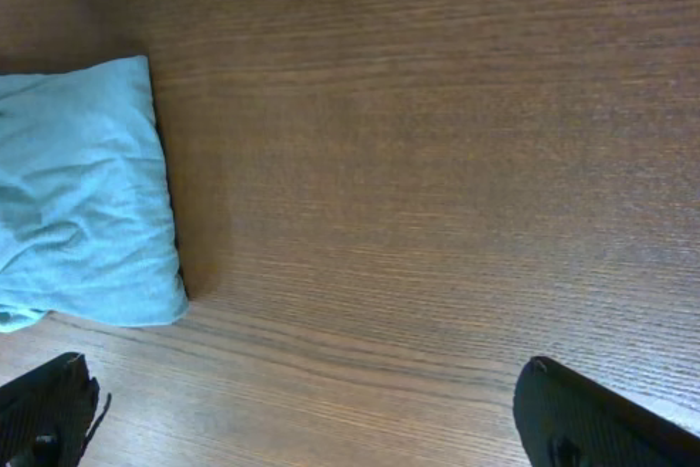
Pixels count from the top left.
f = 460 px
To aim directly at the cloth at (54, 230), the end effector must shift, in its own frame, down.
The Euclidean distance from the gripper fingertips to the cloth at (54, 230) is 25.0 cm.
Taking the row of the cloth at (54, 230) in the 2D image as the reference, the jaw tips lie below it.
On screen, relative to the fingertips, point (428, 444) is lower.
